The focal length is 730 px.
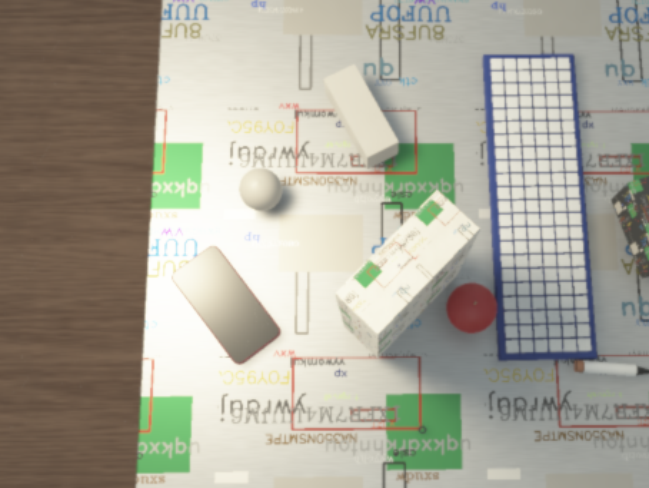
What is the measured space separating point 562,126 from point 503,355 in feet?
1.086

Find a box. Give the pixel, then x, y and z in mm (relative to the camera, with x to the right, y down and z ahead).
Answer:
(406, 274), at (85, 31, 754)

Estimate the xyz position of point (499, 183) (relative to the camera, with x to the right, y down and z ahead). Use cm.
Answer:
(23.9, -8.2, 99.0)

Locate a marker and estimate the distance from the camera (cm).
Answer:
(611, 368), 91.6 cm

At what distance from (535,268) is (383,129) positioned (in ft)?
0.901

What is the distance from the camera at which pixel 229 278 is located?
3.249 ft

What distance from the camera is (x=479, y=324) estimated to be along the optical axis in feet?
2.983

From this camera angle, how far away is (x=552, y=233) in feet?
3.172

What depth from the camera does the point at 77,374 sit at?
1.692 m

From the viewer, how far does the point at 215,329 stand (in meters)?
0.974

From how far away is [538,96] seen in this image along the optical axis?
1.019 metres

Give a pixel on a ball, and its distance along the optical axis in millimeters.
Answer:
[260, 189], 970 millimeters

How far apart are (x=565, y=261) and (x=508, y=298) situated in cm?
9.3

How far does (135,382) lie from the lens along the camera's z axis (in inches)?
66.08

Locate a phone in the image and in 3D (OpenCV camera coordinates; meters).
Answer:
[226, 305], at (-0.127, 0.081, 0.981)

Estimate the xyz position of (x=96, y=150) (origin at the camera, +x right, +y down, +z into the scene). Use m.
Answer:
(-0.536, -0.217, 1.828)

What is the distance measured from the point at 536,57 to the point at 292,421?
0.607 metres

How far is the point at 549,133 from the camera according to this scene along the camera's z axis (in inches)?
39.64
